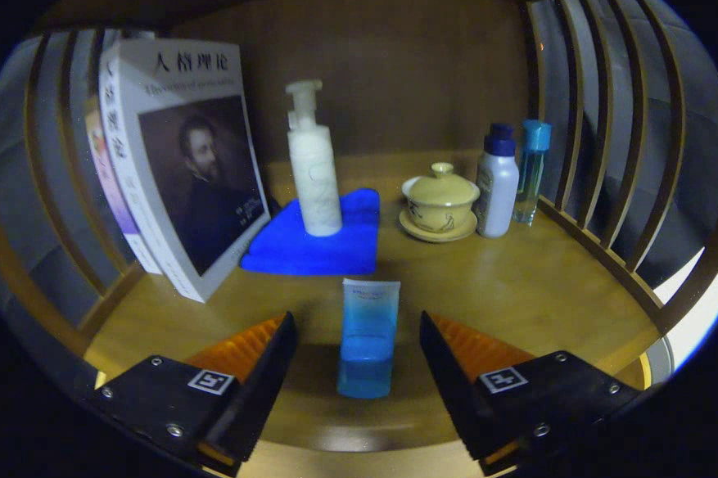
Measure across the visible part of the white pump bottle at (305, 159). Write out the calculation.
Physical size ~ 4.1 cm
Edge pixels: (291, 162), (333, 155)
Size in the image = sqrt((333 - 291)**2 + (162 - 155)**2) = 43 px
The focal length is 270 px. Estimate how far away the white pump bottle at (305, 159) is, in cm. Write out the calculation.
Distance from the camera = focal length * physical size / size in the image = 270 * 4.1 / 43 = 25.7 cm
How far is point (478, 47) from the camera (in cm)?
27.1
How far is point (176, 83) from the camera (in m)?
0.16
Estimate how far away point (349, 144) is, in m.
0.35
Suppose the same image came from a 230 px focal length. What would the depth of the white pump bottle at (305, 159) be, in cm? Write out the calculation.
Distance from the camera = focal length * physical size / size in the image = 230 * 4.1 / 43 = 21.9 cm
